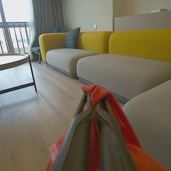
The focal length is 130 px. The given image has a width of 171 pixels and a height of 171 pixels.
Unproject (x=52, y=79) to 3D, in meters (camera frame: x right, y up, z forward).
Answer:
(-0.486, 0.095, 2.003)

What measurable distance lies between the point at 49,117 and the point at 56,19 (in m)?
2.843

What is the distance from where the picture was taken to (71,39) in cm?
250.0

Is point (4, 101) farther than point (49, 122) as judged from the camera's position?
Yes

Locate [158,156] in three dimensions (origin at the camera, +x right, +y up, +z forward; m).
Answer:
(0.281, -0.271, 0.496)

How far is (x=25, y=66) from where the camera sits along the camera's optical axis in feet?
9.112

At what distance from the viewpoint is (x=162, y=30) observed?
125.2 cm

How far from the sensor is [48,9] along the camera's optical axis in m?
3.072

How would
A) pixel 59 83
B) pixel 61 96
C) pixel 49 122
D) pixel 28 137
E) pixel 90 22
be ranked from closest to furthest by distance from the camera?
1. pixel 28 137
2. pixel 49 122
3. pixel 61 96
4. pixel 59 83
5. pixel 90 22

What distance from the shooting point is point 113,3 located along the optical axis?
78.05 inches

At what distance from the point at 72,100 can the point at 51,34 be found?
67.42 inches

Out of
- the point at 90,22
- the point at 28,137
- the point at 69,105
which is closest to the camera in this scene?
the point at 28,137

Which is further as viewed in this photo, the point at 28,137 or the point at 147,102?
the point at 28,137

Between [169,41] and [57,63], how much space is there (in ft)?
5.372

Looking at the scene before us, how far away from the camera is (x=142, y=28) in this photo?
65.80 inches

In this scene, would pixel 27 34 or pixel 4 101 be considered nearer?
pixel 4 101

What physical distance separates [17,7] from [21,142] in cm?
308.2

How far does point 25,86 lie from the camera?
5.114 feet

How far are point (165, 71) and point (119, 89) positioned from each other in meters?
0.400

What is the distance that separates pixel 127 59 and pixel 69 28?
2.405 metres

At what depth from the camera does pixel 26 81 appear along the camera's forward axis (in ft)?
6.477

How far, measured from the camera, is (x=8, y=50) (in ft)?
10.274

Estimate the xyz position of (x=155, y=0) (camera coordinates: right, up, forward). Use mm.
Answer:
(957, 1170, 1651)
